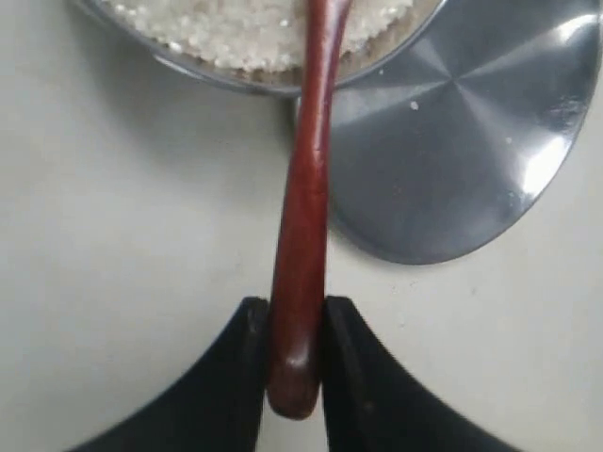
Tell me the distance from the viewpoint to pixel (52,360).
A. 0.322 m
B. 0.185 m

B

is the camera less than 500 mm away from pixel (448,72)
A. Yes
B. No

A

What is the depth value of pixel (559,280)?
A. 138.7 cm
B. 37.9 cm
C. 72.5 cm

B

